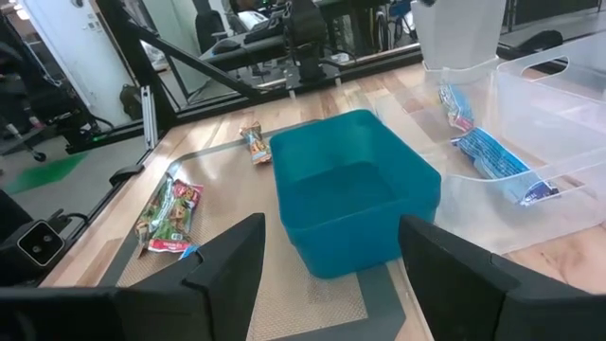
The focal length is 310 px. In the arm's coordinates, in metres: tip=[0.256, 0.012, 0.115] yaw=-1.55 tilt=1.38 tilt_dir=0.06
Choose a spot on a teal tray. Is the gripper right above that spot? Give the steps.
Teal tray: pixel (352, 189)
Going straight down, the gripper lands: below the image
Gap right in the image ≈ 0.017 m
Gap up in the image ≈ 0.211 m
Image right, in the arm's axes = (cos(yaw), sin(yaw)) = (cos(-1.55), sin(-1.55)) = (0.021, -1.000)
Image up, in the arm's axes = (-sin(yaw), cos(yaw)) = (1.000, 0.021)
Move = gap right × image right + gap up × image up = 0.017 × (0.021, -1.000) + 0.211 × (1.000, 0.021) = (0.211, -0.013) m
Target = tip + move = (0.256, 0.012) + (0.211, -0.013) = (0.467, -0.001) m
Distance to move = √(0.211² + (-0.013)²) = 0.211 m
Lined up (within 0.02 m)? 0.211 ≥ 0.02, so no
